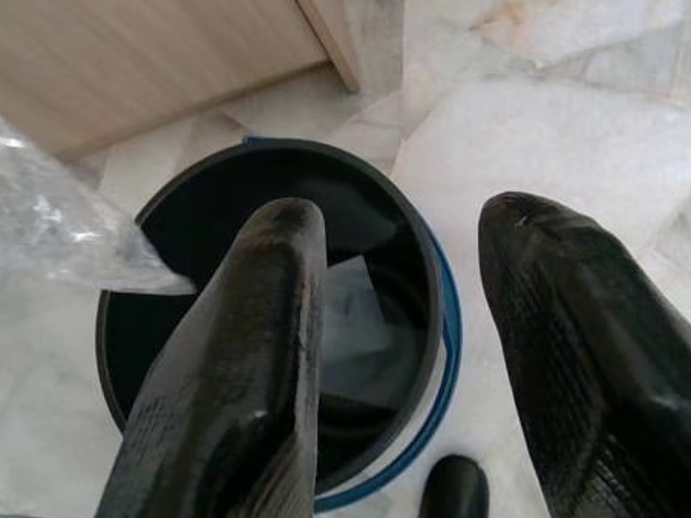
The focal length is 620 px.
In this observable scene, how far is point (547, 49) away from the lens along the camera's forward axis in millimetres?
770

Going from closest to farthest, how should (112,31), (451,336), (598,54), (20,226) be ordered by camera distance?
(20,226), (451,336), (112,31), (598,54)

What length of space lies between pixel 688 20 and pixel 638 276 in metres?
0.818

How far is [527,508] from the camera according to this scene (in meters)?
0.640

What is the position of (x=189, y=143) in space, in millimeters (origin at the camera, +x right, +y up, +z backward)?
(-225, 166, -899)

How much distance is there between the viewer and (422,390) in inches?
17.18

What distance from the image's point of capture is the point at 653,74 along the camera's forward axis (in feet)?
2.377

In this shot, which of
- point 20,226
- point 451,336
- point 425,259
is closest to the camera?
point 20,226

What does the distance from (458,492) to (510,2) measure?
608mm

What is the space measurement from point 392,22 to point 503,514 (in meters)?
0.631

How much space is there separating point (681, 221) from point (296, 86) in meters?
0.519

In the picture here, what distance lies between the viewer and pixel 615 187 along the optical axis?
0.704 meters

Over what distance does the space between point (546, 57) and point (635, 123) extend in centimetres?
13.9

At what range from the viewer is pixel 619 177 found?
70.5cm

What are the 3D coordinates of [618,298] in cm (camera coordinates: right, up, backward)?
(2.8, -0.4, -6.3)

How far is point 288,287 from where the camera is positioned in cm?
7.1

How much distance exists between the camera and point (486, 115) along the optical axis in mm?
770

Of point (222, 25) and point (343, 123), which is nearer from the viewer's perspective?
point (222, 25)

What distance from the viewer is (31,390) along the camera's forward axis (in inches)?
35.10

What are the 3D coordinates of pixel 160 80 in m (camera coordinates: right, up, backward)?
(-0.219, 0.211, -0.737)

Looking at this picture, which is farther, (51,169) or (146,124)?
(146,124)

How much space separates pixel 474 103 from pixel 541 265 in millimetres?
748
